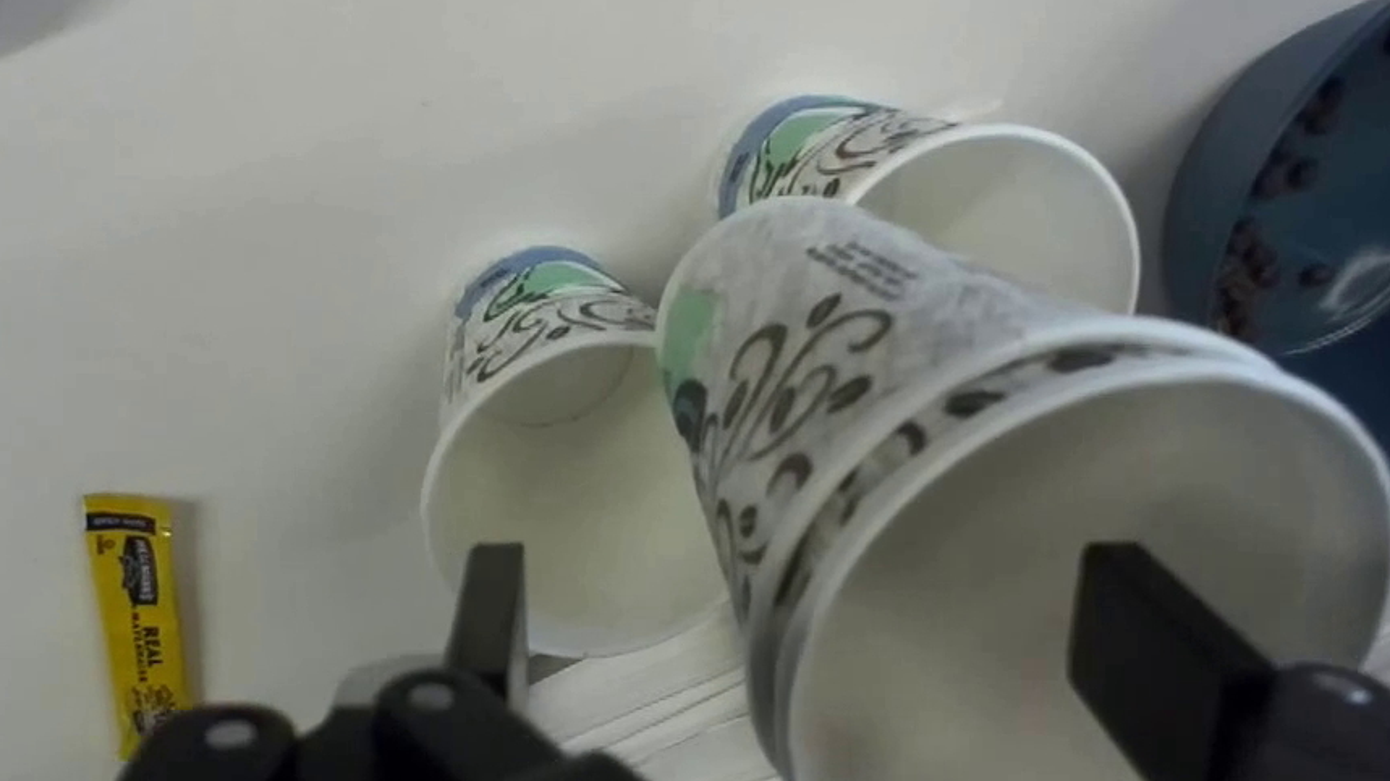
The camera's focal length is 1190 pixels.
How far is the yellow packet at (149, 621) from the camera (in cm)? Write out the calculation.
Real size: about 2.7 cm
Endpoints: (101, 628), (182, 617)
Apparent size = sqrt((182 - 101)^2 + (628 - 617)^2) = 82 px
Distance = focal length * real size / apparent size = 1190 * 2.7 / 82 = 39.2 cm
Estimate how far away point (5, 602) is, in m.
0.383
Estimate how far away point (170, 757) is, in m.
0.108
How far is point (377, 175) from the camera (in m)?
0.343
